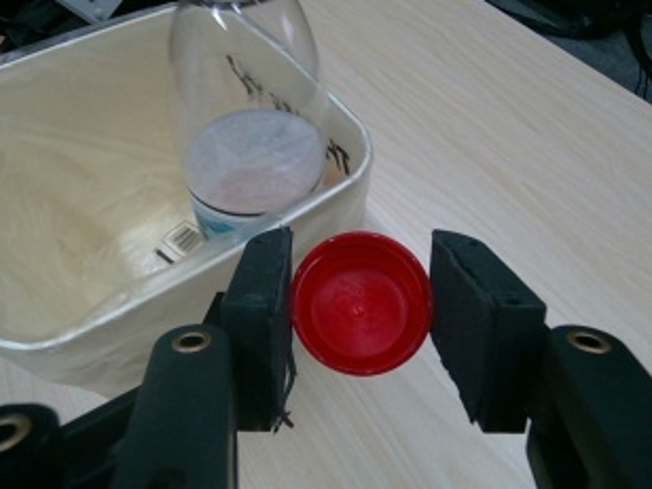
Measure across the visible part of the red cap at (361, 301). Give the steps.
Actual span ≈ 2.8 cm
Opposite edges: (361, 231), (361, 375)
Span in the image = 375 - 231 = 144 px
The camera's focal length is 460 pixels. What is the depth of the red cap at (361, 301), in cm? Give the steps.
Distance = focal length · actual span / span in the image = 460 · 2.8 / 144 = 8.9 cm
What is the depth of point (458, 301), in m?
0.084
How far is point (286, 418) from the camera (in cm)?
26.3
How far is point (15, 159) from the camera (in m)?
0.243
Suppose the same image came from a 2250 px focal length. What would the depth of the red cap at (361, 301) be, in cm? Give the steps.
Distance = focal length · actual span / span in the image = 2250 · 2.8 / 144 = 43.8 cm
